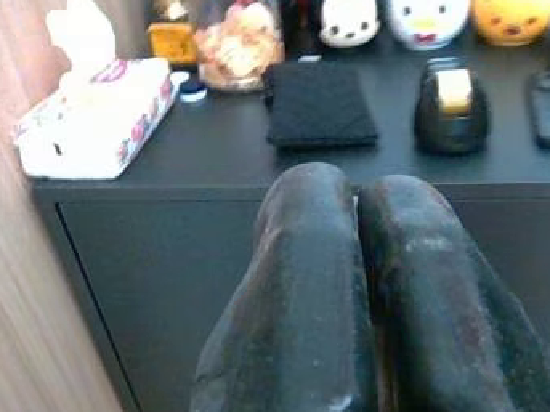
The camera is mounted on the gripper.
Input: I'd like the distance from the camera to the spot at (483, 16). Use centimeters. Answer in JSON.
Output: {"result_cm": 77.7}
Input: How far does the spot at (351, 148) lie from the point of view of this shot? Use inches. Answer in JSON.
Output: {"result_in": 24.5}
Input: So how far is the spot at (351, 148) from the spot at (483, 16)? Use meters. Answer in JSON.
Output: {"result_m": 0.294}
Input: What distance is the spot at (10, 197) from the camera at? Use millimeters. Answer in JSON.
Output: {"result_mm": 621}
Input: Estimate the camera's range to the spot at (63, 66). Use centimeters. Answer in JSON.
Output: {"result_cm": 71.1}
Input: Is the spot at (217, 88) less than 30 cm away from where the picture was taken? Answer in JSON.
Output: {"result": false}
